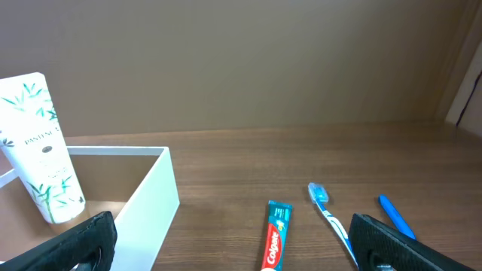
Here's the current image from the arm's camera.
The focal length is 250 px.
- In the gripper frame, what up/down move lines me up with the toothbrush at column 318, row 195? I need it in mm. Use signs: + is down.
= 168
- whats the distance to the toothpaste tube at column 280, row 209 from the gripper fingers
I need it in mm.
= 270
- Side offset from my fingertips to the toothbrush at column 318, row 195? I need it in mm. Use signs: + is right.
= 121
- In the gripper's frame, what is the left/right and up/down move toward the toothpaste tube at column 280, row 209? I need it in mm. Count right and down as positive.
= [58, 171]
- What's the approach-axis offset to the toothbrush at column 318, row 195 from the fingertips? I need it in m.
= 0.230
